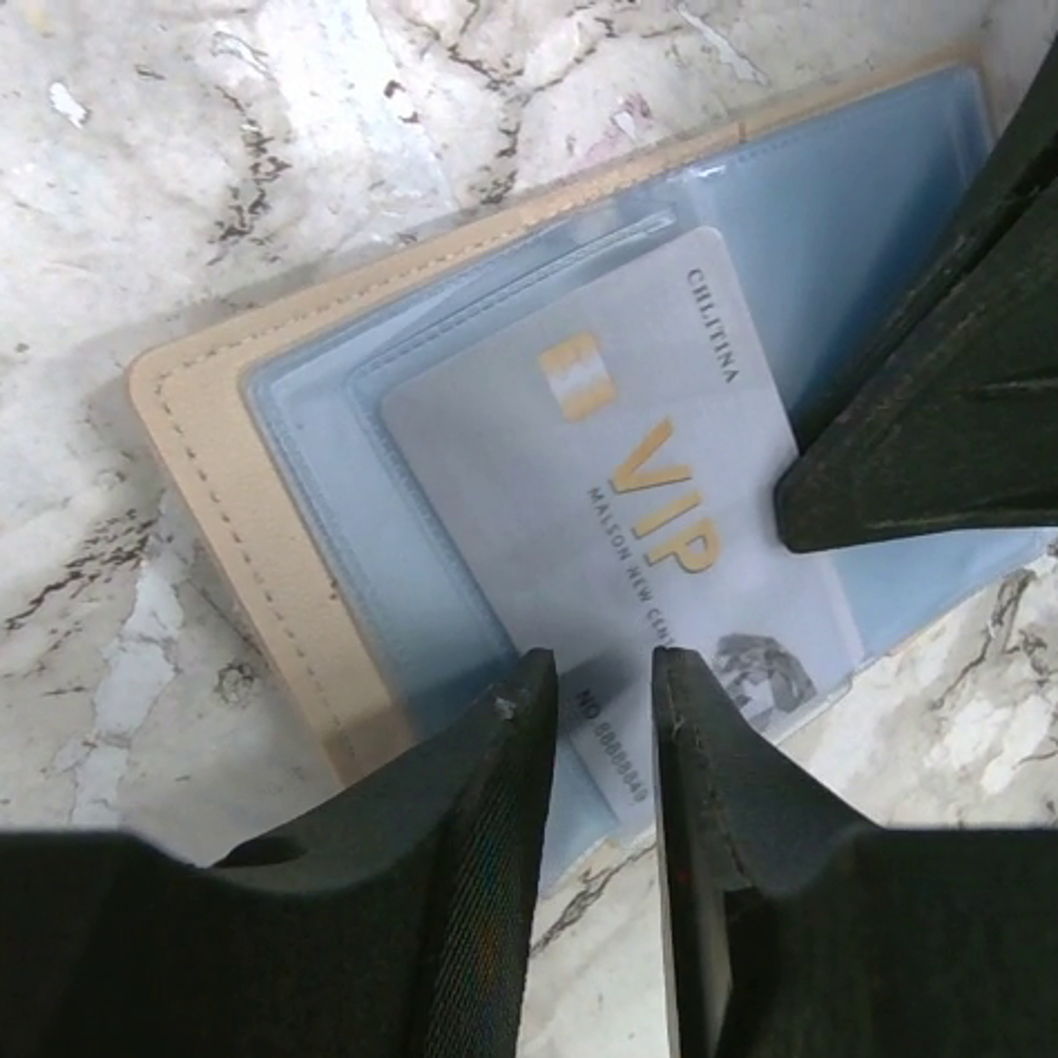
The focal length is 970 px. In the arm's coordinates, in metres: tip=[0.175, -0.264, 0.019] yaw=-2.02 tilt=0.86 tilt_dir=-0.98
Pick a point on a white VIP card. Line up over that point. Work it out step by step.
White VIP card: at (590, 436)
Going straight down, the gripper lands at: (592, 663)
Gap right in the image ≈ -0.002 m
Gap up in the image ≈ 0.036 m
Image right, in the arm's axes = (cos(yaw), sin(yaw)) = (cos(-2.02), sin(-2.02)) = (-0.434, -0.901)
Image up, in the arm's axes = (-sin(yaw), cos(yaw)) = (0.901, -0.434)
Move = gap right × image right + gap up × image up = -0.002 × (-0.434, -0.901) + 0.036 × (0.901, -0.434) = (0.033, -0.014) m
Target = tip + move = (0.175, -0.264) + (0.033, -0.014) = (0.208, -0.278) m
Length of the move = √(0.033² + (-0.014)²) = 0.036 m
Lined up before moving (within 0.02 m)? 0.036 ≥ 0.02, so no
